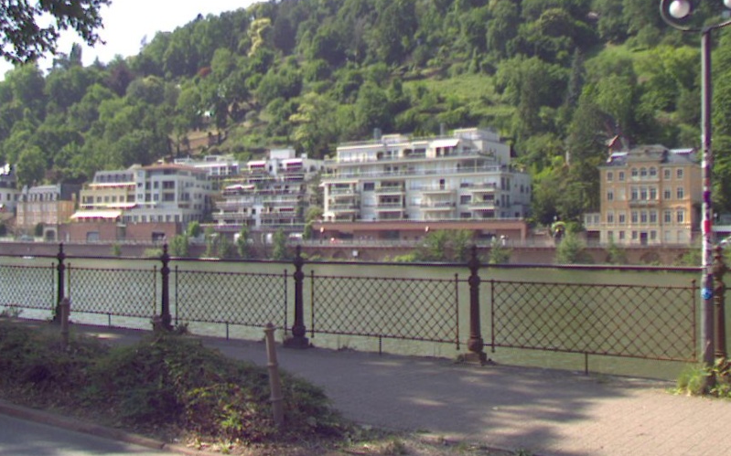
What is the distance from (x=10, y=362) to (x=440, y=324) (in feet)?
15.8

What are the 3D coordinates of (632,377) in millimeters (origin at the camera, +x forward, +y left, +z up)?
(9629, -2617, -1452)

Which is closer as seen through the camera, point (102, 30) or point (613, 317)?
point (613, 317)

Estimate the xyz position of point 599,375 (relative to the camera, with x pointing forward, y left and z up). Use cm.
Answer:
(974, -233, -145)

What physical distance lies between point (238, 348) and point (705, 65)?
644 cm

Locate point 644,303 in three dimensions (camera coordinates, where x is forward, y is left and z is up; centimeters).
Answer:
(950, -270, -72)

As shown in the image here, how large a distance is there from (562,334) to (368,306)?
2.42 m

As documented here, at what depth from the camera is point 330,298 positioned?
1152 cm

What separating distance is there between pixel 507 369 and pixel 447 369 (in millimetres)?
613

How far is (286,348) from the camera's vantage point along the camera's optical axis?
38.5ft

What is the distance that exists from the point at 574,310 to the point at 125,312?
22.6 ft

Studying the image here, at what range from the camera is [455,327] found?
10605mm

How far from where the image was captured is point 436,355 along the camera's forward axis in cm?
1125

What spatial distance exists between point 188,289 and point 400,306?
3492 millimetres

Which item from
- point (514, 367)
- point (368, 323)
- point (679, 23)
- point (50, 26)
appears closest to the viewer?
point (679, 23)

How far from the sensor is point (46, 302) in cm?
1477

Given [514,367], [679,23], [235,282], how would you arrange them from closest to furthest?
[679,23] → [514,367] → [235,282]

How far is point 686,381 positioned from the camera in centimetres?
938

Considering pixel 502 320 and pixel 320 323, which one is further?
pixel 320 323

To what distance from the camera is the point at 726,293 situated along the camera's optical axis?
9074 millimetres

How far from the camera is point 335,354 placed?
11.4m

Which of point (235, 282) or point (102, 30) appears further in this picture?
point (102, 30)

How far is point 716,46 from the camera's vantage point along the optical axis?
8920mm
